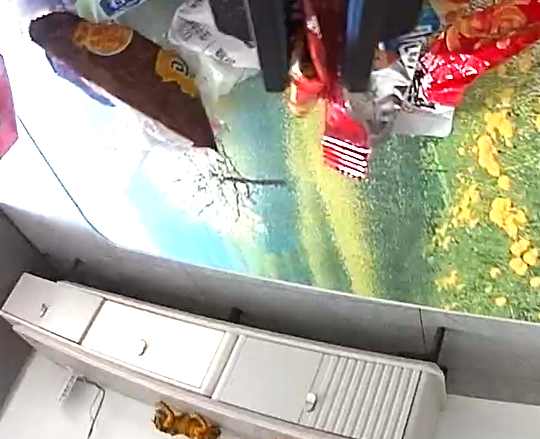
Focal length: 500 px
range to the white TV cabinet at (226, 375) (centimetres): 148.4
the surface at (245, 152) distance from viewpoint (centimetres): 33.0
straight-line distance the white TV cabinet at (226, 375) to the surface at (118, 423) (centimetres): 67.2
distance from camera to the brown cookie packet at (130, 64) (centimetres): 21.1
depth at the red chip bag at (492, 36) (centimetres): 17.4
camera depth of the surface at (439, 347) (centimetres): 132.2
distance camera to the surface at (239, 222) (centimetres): 40.1
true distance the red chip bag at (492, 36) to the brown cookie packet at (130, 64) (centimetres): 15.5
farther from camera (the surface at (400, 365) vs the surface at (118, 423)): surface at (118, 423)
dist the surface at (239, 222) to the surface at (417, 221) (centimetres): 14.7
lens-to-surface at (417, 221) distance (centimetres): 31.7
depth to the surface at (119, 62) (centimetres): 20.8
